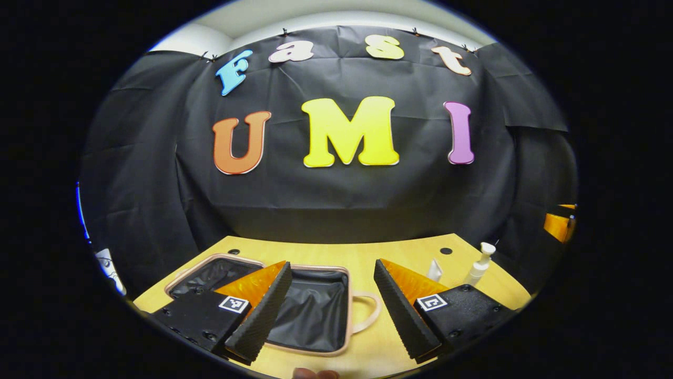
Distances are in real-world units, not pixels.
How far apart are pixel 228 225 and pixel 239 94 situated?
0.683 meters

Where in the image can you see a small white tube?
(434, 269)

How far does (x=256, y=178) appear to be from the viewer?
1.919 ft

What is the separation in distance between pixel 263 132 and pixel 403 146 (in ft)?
1.692

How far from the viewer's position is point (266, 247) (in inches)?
22.47

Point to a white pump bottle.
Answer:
(480, 265)

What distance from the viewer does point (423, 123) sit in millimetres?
508

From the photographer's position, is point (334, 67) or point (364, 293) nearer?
point (364, 293)

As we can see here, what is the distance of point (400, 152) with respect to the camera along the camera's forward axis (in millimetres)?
535

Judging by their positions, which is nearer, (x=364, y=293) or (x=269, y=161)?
(x=364, y=293)

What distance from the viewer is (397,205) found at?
0.568m

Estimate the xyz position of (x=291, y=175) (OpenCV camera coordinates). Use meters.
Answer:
(-0.159, -0.066, 0.575)

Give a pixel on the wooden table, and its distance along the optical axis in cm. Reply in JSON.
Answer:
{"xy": [363, 252], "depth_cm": 53.9}

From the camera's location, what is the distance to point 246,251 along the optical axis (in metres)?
0.528

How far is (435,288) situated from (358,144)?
1.743 ft

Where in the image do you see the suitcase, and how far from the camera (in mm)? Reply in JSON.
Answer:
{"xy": [315, 310], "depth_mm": 272}

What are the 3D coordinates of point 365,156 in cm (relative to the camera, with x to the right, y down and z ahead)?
(10.1, -13.6, 54.7)

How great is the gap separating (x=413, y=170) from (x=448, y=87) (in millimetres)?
477

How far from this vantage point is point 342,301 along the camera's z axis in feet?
0.969

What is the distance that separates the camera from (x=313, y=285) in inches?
14.10
